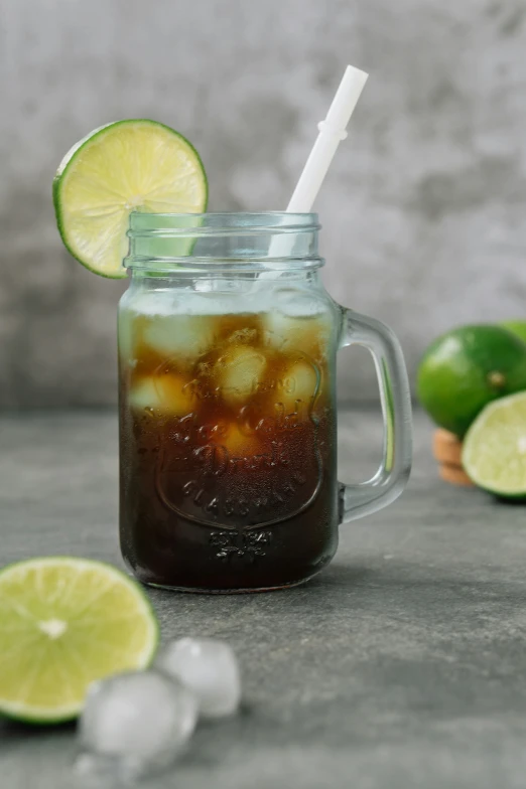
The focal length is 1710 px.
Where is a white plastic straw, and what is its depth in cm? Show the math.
Position in the image: (320, 154)
Edge pixels: (266, 277), (359, 69)
Size in pixels = sqrt((359 - 266)^2 + (277 - 69)^2) = 228 px
True size: about 8.0 cm
Depth = focal length * true size / size in pixels = 1710 * 8.0 / 228 = 60.0 cm
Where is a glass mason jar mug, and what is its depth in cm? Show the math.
Position in the image: (240, 403)
Edge pixels: (231, 215), (249, 590)
Size in pixels = sqrt((249 - 231)^2 + (590 - 215)^2) = 375 px
True size: about 13.1 cm
Depth = focal length * true size / size in pixels = 1710 * 13.1 / 375 = 59.7 cm
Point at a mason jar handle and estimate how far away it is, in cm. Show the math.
Position in the image: (391, 415)
Edge pixels: (377, 320), (381, 507)
Size in pixels = sqrt((381 - 377)^2 + (507 - 320)^2) = 187 px
True size: about 6.9 cm
Depth = focal length * true size / size in pixels = 1710 * 6.9 / 187 = 63.1 cm
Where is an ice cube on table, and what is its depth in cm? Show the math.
Position in the image: (136, 723)
Edge pixels: (81, 746), (195, 698)
Size in pixels = sqrt((195 - 81)^2 + (746 - 698)^2) = 124 px
True size: about 3.4 cm
Depth = focal length * true size / size in pixels = 1710 * 3.4 / 124 = 46.9 cm
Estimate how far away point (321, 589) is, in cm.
61.8
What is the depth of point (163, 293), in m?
0.601
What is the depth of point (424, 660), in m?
0.544
